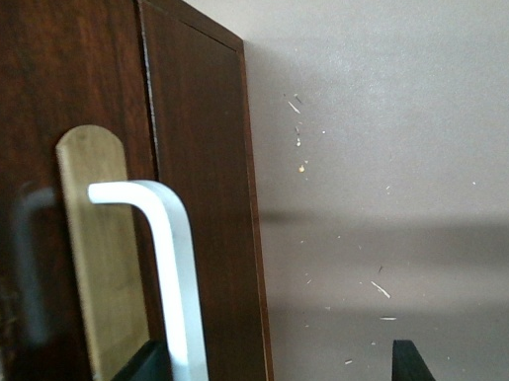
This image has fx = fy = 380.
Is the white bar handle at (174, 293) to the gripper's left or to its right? My answer: left.
